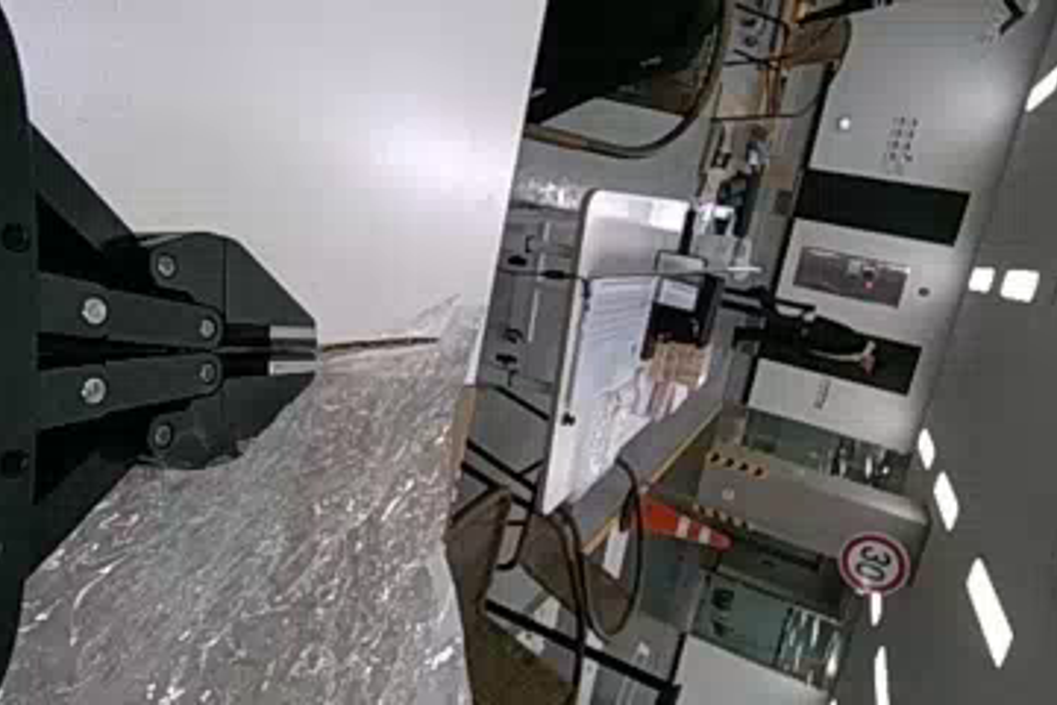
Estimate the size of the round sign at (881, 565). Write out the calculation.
Actual size ≈ 44.0 cm
Endpoints: (841, 565), (908, 565)
Size in the image = 908 - 841 = 67 px
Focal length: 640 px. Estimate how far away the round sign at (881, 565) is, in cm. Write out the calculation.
Depth = focal length · actual size / size in the image = 640 · 44.0 / 67 = 420.3 cm
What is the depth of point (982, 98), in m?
7.947
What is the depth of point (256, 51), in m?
0.324
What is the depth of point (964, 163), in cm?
817.0
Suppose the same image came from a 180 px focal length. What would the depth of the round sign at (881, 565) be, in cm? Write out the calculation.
Depth = focal length · actual size / size in the image = 180 · 44.0 / 67 = 118.2 cm
